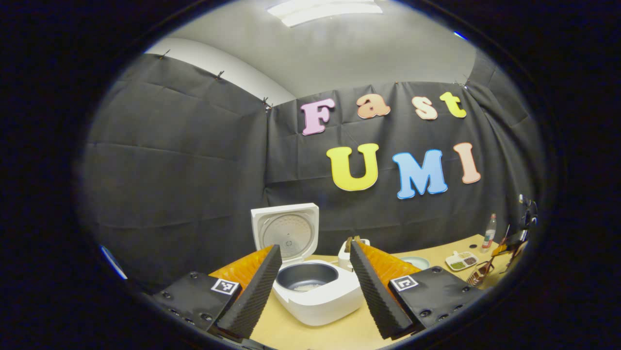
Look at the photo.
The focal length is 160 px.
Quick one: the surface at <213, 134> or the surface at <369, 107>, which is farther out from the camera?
surface at <369, 107>
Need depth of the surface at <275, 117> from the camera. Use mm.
1353
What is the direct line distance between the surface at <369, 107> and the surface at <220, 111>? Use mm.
1100
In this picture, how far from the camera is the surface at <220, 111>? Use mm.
893
